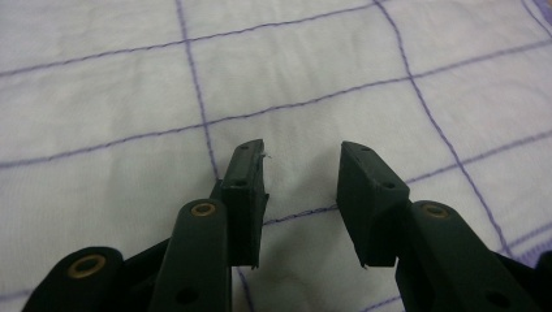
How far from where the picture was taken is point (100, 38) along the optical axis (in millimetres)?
159

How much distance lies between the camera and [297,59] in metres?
0.163

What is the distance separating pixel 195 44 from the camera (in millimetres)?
161

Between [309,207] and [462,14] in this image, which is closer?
[309,207]

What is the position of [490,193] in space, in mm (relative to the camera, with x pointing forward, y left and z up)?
(143, -110, -19)

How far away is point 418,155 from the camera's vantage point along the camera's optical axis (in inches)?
5.86

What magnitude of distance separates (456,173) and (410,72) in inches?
2.50

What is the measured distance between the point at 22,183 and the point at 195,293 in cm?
13.3

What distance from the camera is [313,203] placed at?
138 millimetres

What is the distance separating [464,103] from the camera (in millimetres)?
161

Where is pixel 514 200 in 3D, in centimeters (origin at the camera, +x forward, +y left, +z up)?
(14.2, -12.1, -2.3)

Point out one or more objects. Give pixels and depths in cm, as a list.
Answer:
- cloth (293, 83): 15.8 cm

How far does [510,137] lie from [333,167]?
103 mm

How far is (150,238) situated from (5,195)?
7.0cm

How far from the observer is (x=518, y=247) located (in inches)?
5.28

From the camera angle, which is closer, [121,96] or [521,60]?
[121,96]

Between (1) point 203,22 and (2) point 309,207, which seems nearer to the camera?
(2) point 309,207

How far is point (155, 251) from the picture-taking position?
67mm
